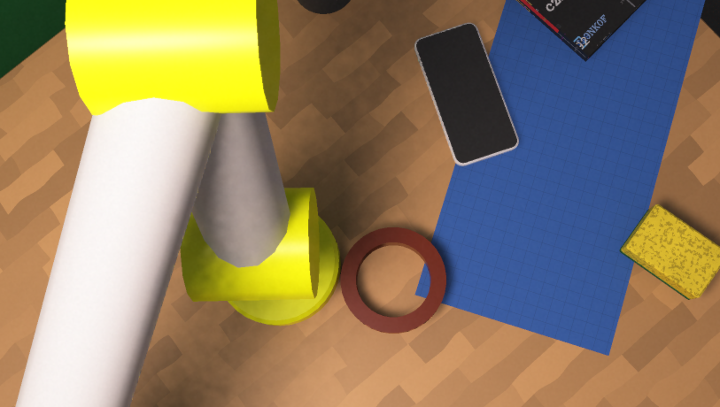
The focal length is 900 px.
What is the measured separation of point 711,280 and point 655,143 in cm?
15.5

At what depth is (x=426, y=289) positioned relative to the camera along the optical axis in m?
0.928

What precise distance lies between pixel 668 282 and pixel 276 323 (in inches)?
15.62

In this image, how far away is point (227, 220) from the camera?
0.659 metres

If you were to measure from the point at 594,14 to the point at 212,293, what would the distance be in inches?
19.99

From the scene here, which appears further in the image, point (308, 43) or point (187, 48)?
point (308, 43)

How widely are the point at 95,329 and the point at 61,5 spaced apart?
732 mm

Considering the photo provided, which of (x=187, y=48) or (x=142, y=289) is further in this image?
(x=142, y=289)

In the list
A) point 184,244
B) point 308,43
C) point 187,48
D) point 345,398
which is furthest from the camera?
point 308,43

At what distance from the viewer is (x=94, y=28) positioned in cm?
48.7

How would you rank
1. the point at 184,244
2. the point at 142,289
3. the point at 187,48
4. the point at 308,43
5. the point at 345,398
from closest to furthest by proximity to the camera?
the point at 187,48
the point at 142,289
the point at 184,244
the point at 345,398
the point at 308,43

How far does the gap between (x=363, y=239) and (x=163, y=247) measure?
382mm

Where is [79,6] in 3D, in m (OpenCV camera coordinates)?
(-0.153, -0.107, 0.489)

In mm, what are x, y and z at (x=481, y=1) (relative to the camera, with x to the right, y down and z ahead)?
(133, -221, 980)

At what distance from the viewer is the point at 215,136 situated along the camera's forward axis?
0.565 meters

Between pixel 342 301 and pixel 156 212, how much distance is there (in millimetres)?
416

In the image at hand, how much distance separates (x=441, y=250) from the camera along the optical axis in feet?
3.065

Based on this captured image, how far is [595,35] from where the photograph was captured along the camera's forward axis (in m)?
0.948

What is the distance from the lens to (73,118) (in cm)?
98.0

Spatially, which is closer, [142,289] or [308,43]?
[142,289]

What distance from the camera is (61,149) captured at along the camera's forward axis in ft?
3.197

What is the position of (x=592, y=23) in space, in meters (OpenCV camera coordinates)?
(0.247, -0.191, 0.951)

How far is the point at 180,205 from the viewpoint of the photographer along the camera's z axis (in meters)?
0.549
